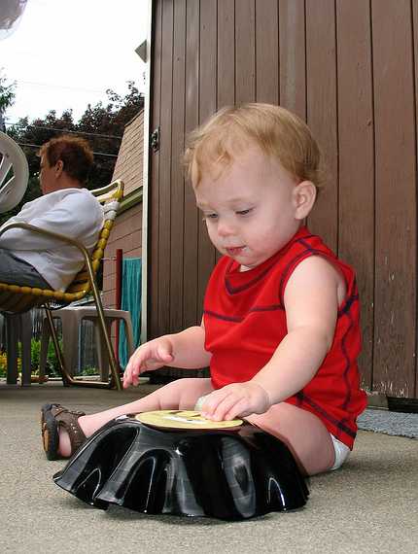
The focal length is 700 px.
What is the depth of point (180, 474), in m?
0.854
